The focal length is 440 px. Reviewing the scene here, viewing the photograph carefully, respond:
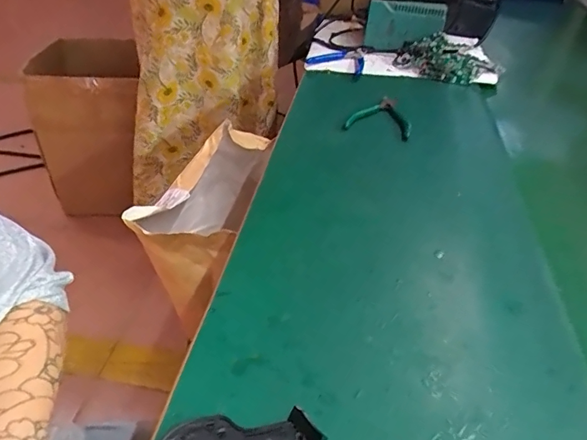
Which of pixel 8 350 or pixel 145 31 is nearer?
pixel 8 350

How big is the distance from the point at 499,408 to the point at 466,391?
0.074ft

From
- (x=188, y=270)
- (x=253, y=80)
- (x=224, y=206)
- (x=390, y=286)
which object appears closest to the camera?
(x=390, y=286)

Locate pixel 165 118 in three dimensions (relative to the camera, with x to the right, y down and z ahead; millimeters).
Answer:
(-275, -218, 950)

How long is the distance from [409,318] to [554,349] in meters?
0.109

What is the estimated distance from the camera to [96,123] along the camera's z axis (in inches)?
53.28

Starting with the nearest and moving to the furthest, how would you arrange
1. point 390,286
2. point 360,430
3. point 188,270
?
point 360,430 → point 390,286 → point 188,270

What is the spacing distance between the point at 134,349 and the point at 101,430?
27.31 inches

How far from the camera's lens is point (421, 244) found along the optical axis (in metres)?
0.424

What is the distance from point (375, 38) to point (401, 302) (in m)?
0.636

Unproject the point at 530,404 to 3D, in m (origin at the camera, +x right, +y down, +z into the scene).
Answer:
(0.166, 0.129, 0.311)

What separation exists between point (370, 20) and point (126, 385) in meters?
1.005

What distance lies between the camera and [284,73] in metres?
1.233

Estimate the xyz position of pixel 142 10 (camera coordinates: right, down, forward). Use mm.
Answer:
(-302, -420, 887)

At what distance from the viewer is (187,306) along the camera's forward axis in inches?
25.90

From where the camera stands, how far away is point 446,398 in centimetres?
31.7

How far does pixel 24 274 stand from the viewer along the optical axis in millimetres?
336

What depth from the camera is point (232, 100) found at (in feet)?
3.222

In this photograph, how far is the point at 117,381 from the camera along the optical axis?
1100 millimetres

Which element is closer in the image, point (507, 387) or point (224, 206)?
point (507, 387)

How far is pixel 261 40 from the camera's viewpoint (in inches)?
37.24

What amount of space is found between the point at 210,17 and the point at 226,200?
14.19 inches
